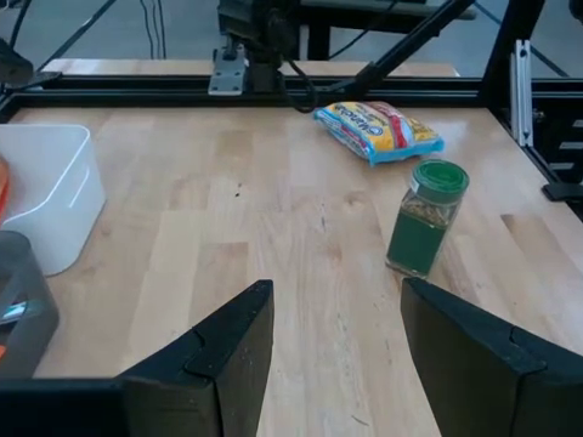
[request] A gripper starting at the camera moves straight at a fixed speed. Which of the green-lidded spice jar or the packet at <383, 135> takes more time to reach?
[reply] the packet
[request] With col = 1 - int(2 * x / width), which index would the packet at <383, 135> get, column 1 or column 0?
[reply] column 0
[request] If you had to nudge the green-lidded spice jar out of the gripper's reach, which direction, left or right, in the camera frame would you nudge it?
[reply] right
